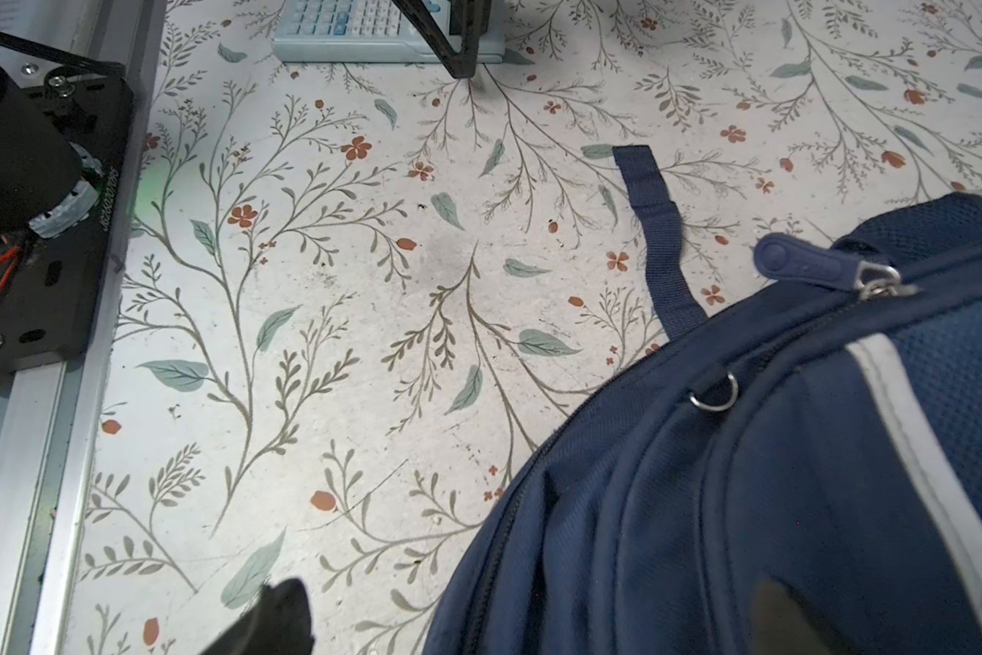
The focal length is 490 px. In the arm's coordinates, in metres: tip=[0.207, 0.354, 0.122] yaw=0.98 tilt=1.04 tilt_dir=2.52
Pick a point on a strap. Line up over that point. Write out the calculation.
Strap: at (680, 314)
Spot straight below the gripper: (523, 618)
Error right in the image: about 0.085 m
Error up in the image: about 0.135 m
Image right, in the arm's axes = (cos(yaw), sin(yaw)) = (cos(0.98), sin(0.98)) = (0.557, 0.830)
Image up, in the arm's axes = (-sin(yaw), cos(yaw)) = (-0.830, 0.557)
Move = error right * image right + error up * image up = 0.085 * (0.557, 0.830) + 0.135 * (-0.830, 0.557) = (-0.065, 0.146) m
Target = tip + move = (0.207, 0.354) + (-0.065, 0.146) = (0.142, 0.500) m
Distance to move = sqrt((-0.065)^2 + 0.146^2) = 0.160 m
Lined up already (within 0.02 m)? 0.160 >= 0.02, so no
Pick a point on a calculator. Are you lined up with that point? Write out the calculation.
Calculator: at (339, 22)
Spot straight below the gripper: (523, 618)
Error right in the image: about -0.131 m
Error up in the image: about 0.354 m
Image right, in the arm's axes = (cos(yaw), sin(yaw)) = (cos(0.98), sin(0.98)) = (0.557, 0.830)
Image up, in the arm's axes = (-sin(yaw), cos(yaw)) = (-0.830, 0.557)
Move = error right * image right + error up * image up = -0.131 * (0.557, 0.830) + 0.354 * (-0.830, 0.557) = (-0.367, 0.088) m
Target = tip + move = (0.207, 0.354) + (-0.367, 0.088) = (-0.160, 0.442) m
Distance to move = sqrt((-0.367)^2 + 0.088^2) = 0.377 m
Lined up (within 0.02 m)? 0.377 >= 0.02, so no
